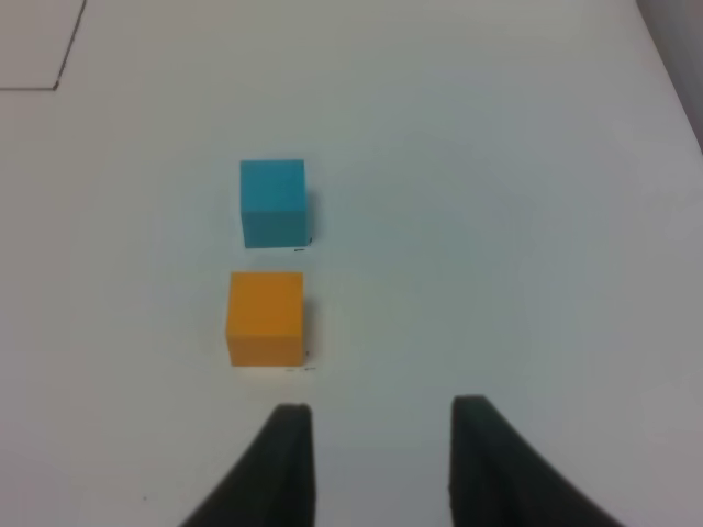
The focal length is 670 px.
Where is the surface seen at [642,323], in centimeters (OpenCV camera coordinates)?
(18.0, 3.7, 42.2)

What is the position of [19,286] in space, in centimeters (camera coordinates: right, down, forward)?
(-20.3, 1.3, 40.9)

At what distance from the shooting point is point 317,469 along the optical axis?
357mm

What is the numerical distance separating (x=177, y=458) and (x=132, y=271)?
0.13 meters

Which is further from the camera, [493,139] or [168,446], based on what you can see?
[493,139]

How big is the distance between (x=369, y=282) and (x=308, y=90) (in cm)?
18.4

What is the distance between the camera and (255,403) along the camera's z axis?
14.80 inches

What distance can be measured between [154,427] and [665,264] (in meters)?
0.34

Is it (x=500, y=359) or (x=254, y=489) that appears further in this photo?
(x=500, y=359)

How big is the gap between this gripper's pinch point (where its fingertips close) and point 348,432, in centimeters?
25.7

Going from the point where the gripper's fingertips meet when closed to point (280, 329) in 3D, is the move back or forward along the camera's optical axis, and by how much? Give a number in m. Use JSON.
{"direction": "forward", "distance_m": 0.238}

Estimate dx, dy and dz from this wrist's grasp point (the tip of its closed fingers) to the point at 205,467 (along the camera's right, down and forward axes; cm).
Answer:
(-8.0, 7.7, 23.4)

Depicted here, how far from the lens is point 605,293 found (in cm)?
43.3

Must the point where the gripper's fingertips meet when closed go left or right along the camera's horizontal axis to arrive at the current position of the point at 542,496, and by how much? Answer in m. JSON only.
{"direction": "right", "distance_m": 0.021}

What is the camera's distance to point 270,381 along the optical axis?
1.261 ft

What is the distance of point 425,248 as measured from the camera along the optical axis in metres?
0.45

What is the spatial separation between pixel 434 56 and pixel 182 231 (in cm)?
26.3

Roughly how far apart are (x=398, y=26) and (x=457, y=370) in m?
0.33

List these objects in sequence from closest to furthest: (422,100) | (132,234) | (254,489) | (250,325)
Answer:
(254,489), (250,325), (132,234), (422,100)

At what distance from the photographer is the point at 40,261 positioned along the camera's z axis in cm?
42.0

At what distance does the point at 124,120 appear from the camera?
19.45 inches

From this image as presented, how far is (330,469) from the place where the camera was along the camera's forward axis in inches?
14.08

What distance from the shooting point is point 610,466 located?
368 mm

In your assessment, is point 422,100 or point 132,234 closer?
point 132,234

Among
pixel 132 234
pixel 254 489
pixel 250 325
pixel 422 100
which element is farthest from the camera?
pixel 422 100

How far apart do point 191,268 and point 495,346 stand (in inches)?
7.69

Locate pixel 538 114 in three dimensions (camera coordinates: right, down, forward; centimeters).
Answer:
(14.5, -11.7, 52.7)
